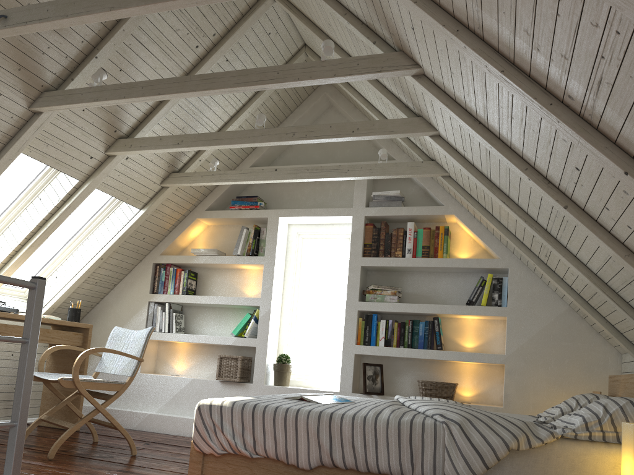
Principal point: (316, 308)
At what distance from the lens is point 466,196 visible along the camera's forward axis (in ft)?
11.1

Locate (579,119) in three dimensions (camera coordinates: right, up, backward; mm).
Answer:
(721, 519, -1498)

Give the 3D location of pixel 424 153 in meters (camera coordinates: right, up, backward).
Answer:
(0.69, 0.99, -3.49)

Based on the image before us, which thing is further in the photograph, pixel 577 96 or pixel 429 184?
pixel 429 184

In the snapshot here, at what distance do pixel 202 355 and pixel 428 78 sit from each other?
3040 mm

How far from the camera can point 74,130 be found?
323 cm

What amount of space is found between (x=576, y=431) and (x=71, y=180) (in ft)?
10.8

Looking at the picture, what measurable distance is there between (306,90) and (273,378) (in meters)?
2.29

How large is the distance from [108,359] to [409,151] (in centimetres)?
252

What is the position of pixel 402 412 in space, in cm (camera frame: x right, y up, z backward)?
(35, -43, -223)

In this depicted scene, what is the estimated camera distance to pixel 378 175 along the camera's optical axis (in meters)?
3.52

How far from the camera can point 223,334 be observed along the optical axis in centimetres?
456

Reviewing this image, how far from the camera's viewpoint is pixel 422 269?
157 inches

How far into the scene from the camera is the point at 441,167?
3.40 metres

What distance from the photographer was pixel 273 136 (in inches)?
123

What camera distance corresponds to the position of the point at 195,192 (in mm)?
4400

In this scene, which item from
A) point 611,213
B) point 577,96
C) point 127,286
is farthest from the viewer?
point 127,286

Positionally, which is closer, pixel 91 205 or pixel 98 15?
pixel 98 15

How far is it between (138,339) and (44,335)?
2.78 ft

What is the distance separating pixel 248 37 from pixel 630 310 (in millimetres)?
2764

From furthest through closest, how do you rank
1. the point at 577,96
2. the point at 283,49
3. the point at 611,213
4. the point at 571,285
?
the point at 283,49 → the point at 571,285 → the point at 611,213 → the point at 577,96

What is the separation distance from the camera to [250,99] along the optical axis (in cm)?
396

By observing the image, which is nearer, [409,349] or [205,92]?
[205,92]
